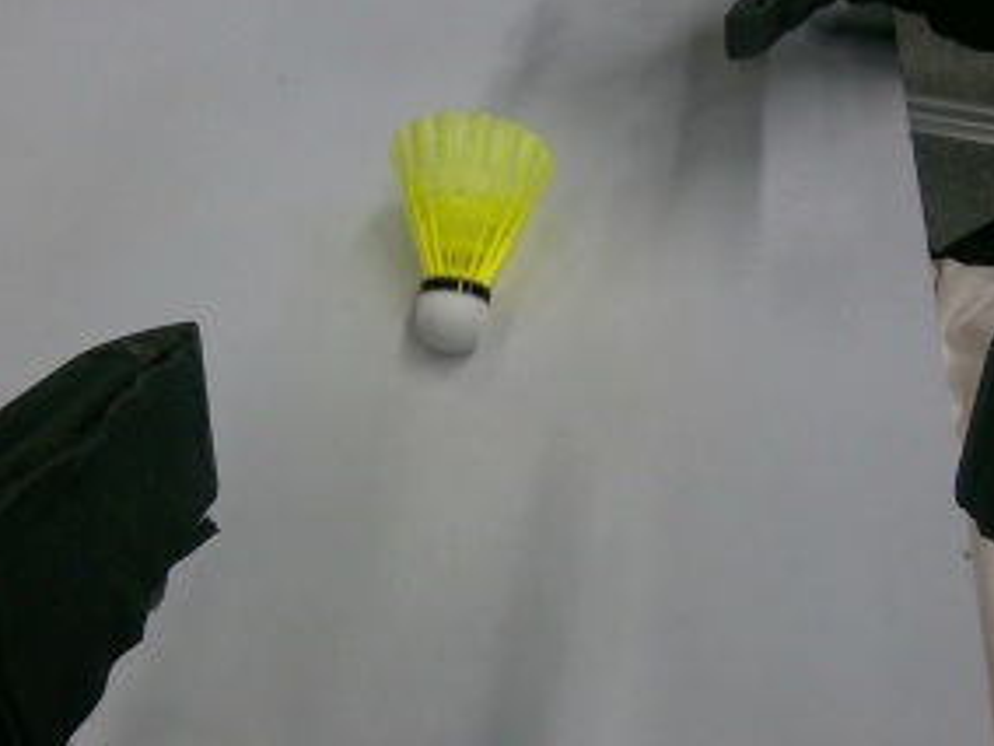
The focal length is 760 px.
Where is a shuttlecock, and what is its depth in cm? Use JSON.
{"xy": [470, 159], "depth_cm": 27.6}
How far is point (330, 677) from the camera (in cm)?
22.4
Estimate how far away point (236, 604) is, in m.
0.23
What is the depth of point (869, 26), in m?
0.41
